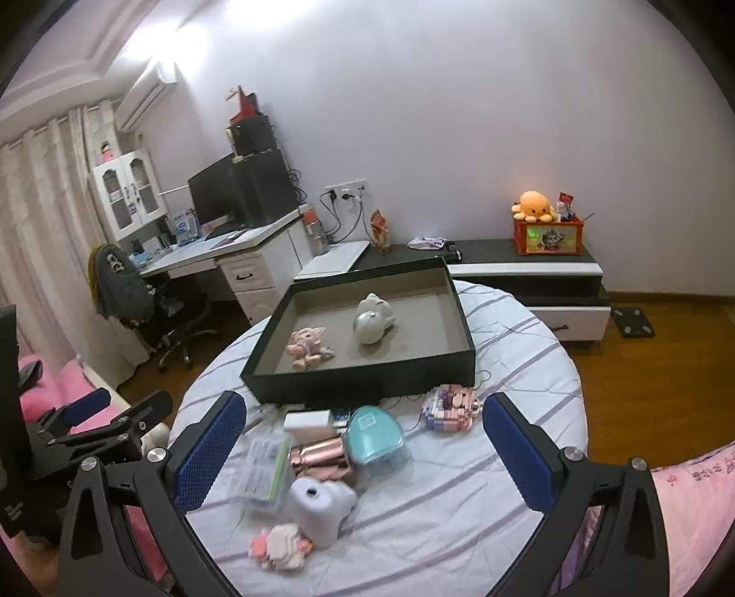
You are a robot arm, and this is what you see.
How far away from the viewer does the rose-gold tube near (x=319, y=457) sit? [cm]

23.1

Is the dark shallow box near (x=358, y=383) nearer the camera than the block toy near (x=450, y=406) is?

No.

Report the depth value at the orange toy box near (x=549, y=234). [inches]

40.1

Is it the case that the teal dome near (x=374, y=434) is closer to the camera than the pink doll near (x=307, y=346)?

Yes.

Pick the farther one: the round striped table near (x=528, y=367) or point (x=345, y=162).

point (x=345, y=162)

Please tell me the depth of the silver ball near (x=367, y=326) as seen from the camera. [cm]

37.6

